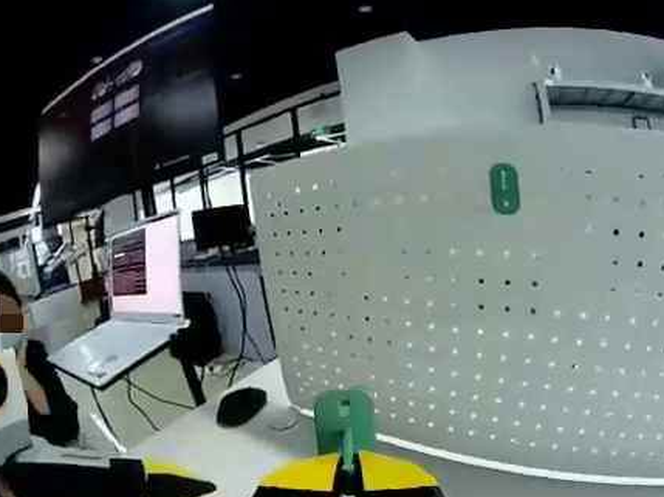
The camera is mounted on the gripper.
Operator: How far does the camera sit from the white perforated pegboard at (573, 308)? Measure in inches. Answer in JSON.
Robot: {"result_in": 9.0}
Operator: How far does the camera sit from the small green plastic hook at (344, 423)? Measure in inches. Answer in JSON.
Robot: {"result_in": 4.6}
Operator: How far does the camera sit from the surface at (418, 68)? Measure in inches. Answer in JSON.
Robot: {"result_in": 98.3}
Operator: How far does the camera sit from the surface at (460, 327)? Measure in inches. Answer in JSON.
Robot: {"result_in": 11.7}
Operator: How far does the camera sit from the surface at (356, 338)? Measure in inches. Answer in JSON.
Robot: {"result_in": 14.8}
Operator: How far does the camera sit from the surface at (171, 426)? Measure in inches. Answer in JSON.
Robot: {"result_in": 17.5}
